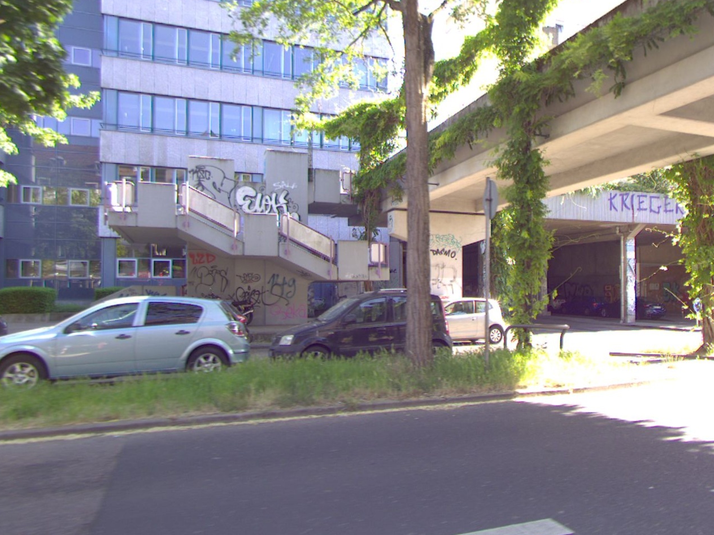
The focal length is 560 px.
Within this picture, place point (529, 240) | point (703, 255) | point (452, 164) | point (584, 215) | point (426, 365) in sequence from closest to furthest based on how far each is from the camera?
1. point (426, 365)
2. point (529, 240)
3. point (703, 255)
4. point (452, 164)
5. point (584, 215)

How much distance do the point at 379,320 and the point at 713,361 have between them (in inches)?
289

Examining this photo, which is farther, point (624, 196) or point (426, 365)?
point (624, 196)

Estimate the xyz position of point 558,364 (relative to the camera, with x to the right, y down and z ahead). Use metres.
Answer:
(3.39, 1.57, 9.02)

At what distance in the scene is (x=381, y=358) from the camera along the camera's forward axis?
820 cm

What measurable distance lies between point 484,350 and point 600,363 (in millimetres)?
2195

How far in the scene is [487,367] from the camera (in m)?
8.36

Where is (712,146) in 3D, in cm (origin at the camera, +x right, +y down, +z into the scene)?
(835, -274, 1242)

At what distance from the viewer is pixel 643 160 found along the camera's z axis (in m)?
13.9

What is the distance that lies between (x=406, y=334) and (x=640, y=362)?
4.87 m

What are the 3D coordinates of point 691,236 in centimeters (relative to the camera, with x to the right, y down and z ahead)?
(859, -77, 1360)

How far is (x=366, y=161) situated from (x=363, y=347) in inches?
528

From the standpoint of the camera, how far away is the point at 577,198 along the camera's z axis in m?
25.2

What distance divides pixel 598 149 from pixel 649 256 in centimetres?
2605

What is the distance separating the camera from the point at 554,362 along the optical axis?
897cm

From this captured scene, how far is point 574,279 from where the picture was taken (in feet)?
139

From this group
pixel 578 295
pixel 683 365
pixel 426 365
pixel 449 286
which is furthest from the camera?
pixel 578 295

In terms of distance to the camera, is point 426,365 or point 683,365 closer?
point 426,365

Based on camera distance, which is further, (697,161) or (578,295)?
(578,295)

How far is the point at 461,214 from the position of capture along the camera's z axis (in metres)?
22.3

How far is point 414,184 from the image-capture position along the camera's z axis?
27.9ft

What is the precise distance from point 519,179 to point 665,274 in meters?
34.8

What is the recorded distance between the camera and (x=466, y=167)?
15.6 metres
